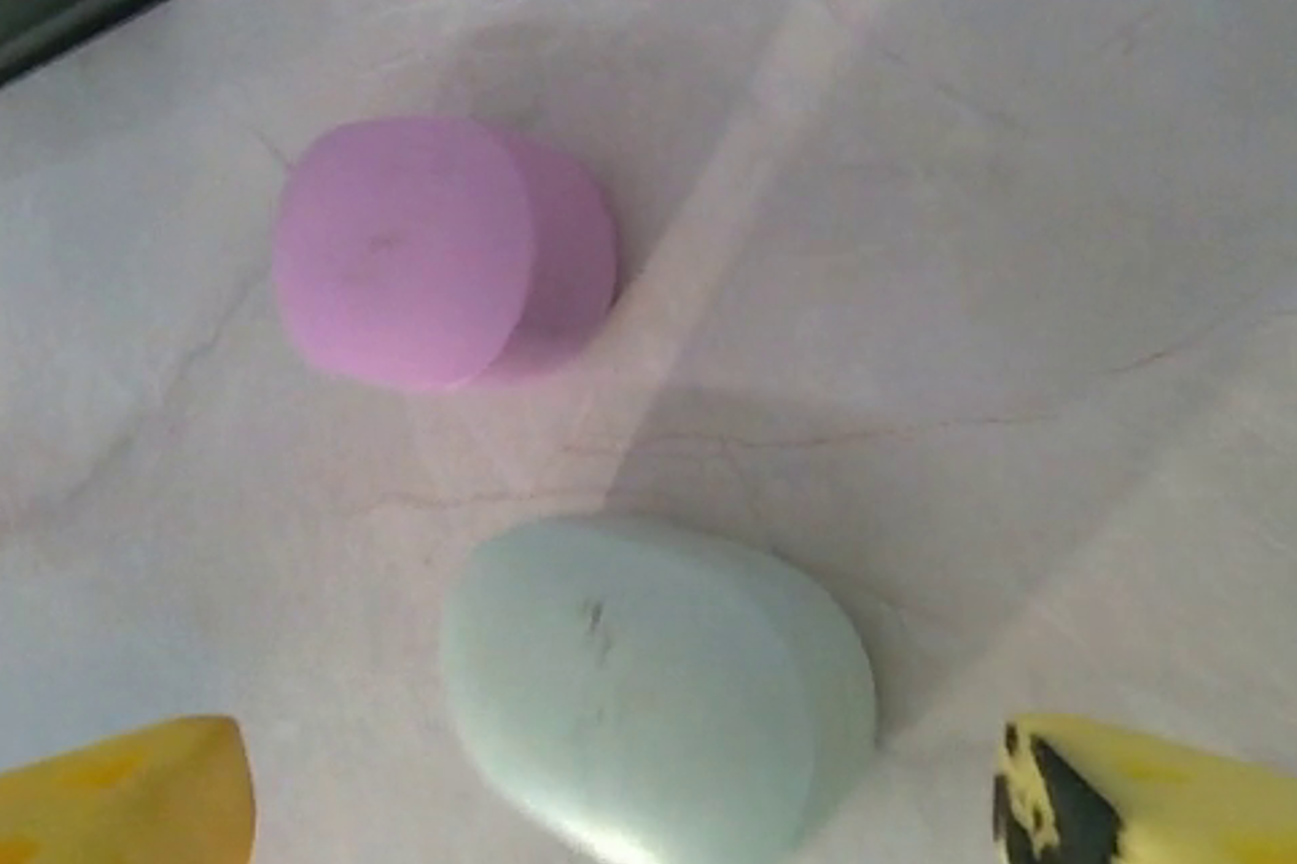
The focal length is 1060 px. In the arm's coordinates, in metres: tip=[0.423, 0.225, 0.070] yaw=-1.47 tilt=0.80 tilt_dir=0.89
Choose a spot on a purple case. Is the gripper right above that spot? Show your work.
Purple case: pixel (442, 248)
Where the gripper would land: (792, 699)
Gap right in the picture ≈ -0.051 m
Gap up in the picture ≈ 0.057 m
Picture right, in the arm's axes = (cos(yaw), sin(yaw)) = (cos(-1.47), sin(-1.47)) = (0.101, -0.995)
Picture up, in the arm's axes = (-sin(yaw), cos(yaw)) = (0.995, 0.101)
Move = gap right × picture right + gap up × picture up = -0.051 × (0.101, -0.995) + 0.057 × (0.995, 0.101) = (0.052, 0.057) m
Goal = tip + move = (0.423, 0.225) + (0.052, 0.057) = (0.475, 0.282) m
Distance to move = √(0.052² + 0.057²) = 0.077 m
Lined up (within 0.02 m)? 0.077 ≥ 0.02, so no
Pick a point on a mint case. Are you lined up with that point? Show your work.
Mint case: pixel (657, 698)
Where the gripper would land: (792, 699)
Gap right in the picture ≈ -0.017 m
Gap up in the picture ≈ -0.001 m
Picture right, in the arm's axes = (cos(yaw), sin(yaw)) = (cos(-1.47), sin(-1.47)) = (0.101, -0.995)
Picture up, in the arm's axes = (-sin(yaw), cos(yaw)) = (0.995, 0.101)
Move = gap right × picture right + gap up × picture up = -0.017 × (0.101, -0.995) + (-0.001) × (0.995, 0.101) = (-0.003, 0.017) m
Goal = tip + move = (0.423, 0.225) + (-0.003, 0.017) = (0.420, 0.242) m
Distance to move = √((-0.003)² + 0.017²) = 0.017 m
Lined up (within 0.02 m)? 0.017 < 0.02, so yes
